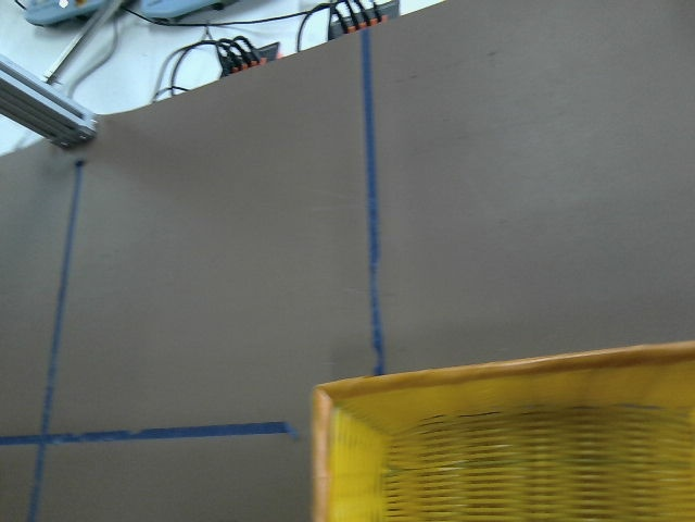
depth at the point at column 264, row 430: 45.7 centimeters
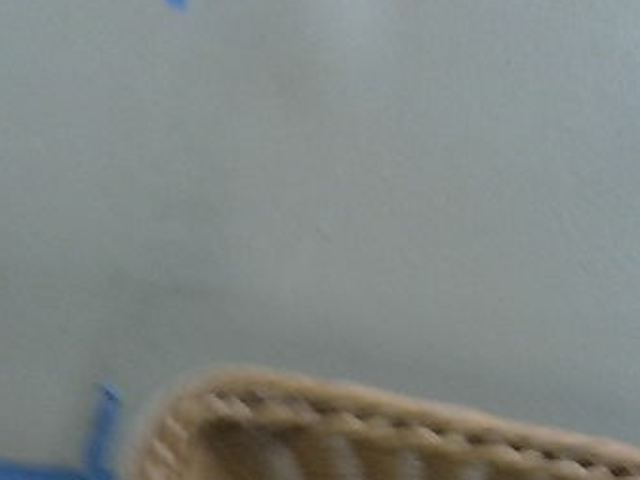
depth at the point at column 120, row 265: 42.7 centimeters
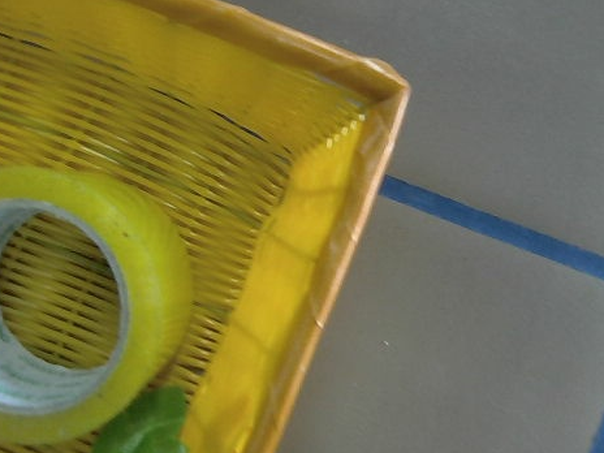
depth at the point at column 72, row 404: 23.7 centimeters
